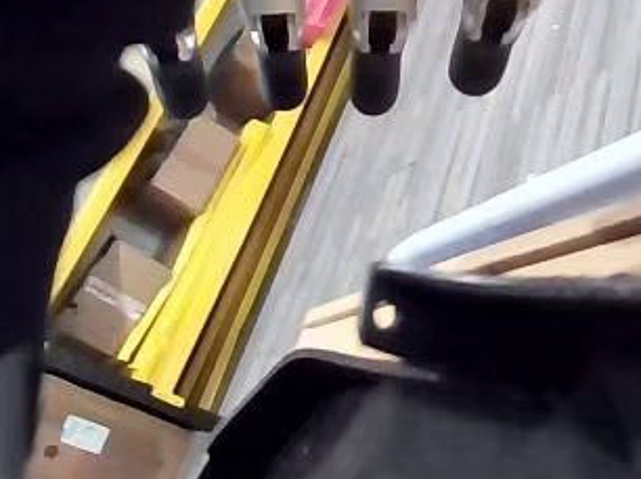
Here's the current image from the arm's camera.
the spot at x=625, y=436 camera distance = 16.0 centimetres
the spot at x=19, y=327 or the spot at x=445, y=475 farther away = The spot at x=445, y=475
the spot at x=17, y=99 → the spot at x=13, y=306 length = 3.6 centimetres
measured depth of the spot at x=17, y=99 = 6.7 centimetres
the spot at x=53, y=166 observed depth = 7.6 centimetres
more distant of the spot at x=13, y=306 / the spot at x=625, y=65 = The spot at x=625, y=65
